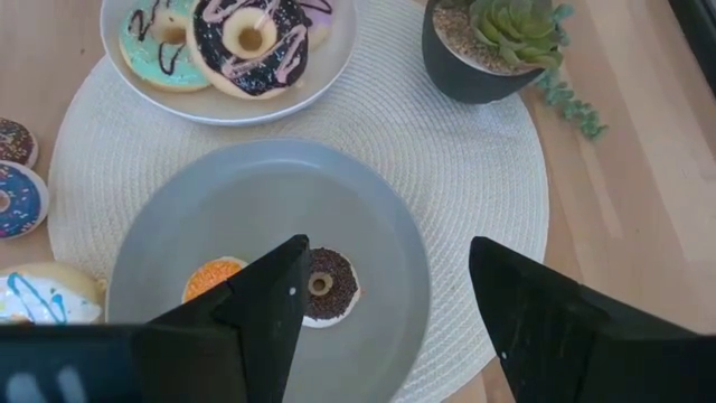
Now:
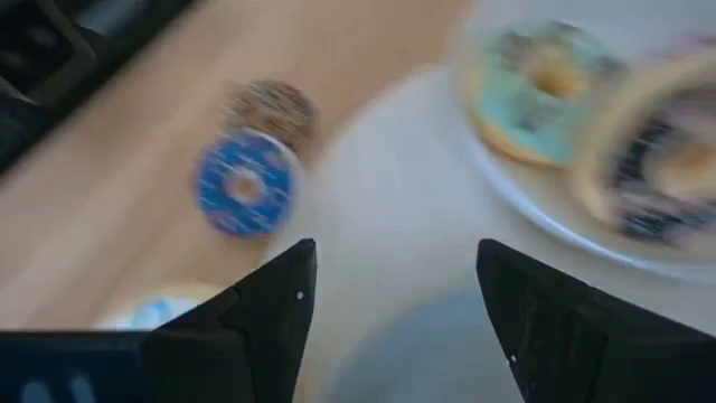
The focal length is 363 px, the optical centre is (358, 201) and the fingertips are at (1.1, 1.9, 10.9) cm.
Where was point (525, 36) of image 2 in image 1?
[138, 10]
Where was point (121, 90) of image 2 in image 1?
out of view
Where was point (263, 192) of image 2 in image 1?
[8, 199]
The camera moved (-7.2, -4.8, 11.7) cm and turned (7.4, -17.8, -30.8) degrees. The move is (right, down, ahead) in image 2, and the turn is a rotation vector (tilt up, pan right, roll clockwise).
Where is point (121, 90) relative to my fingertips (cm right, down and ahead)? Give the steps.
Same point in image 1: out of view, so can't triangulate
Depth ≈ 20.6 cm
Right of the camera ≈ -13.6 cm
Down from the camera ≈ -6.4 cm
Offset = (right, down, depth) - fingertips = (-13.6, -6.4, 20.6) - (1.1, 1.9, 10.9) = (-14.7, -8.3, 9.7) cm
If I closed now, would that point be between the fingertips? no
